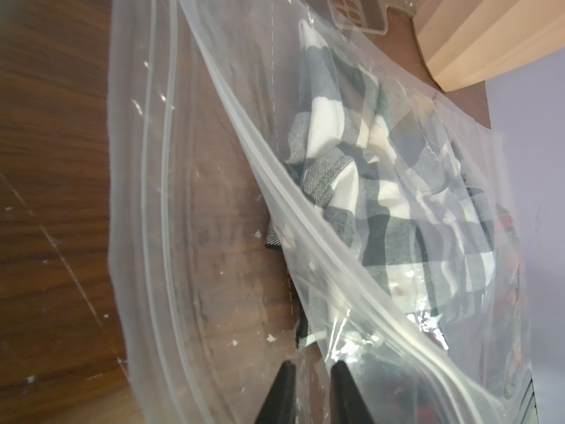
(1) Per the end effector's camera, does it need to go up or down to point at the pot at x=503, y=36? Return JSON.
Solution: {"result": "up"}
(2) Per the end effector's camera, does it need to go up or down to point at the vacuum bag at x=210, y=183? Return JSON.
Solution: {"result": "up"}
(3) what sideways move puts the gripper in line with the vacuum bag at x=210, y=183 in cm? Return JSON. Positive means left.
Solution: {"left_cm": 6}
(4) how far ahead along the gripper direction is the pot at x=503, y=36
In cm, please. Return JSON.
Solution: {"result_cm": 27}
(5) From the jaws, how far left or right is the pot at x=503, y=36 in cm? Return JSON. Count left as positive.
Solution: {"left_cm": -22}
